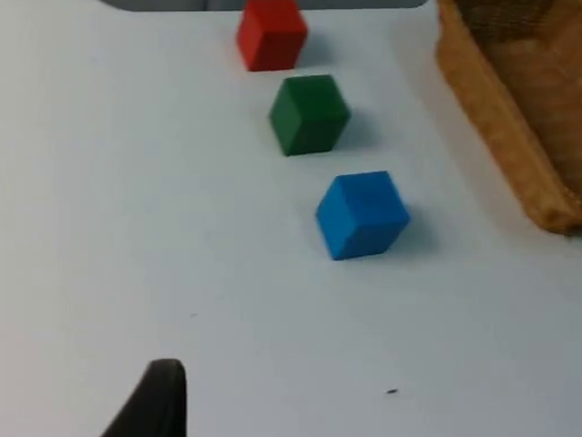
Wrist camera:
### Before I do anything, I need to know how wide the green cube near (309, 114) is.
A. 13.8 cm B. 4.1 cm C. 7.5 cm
C. 7.5 cm

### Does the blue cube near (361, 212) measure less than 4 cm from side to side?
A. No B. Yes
A. No

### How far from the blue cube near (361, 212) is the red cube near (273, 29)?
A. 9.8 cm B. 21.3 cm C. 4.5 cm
B. 21.3 cm

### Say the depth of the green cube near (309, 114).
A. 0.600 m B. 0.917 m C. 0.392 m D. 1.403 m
A. 0.600 m

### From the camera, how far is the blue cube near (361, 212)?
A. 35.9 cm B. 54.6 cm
B. 54.6 cm

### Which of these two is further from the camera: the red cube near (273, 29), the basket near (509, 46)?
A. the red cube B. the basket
B. the basket

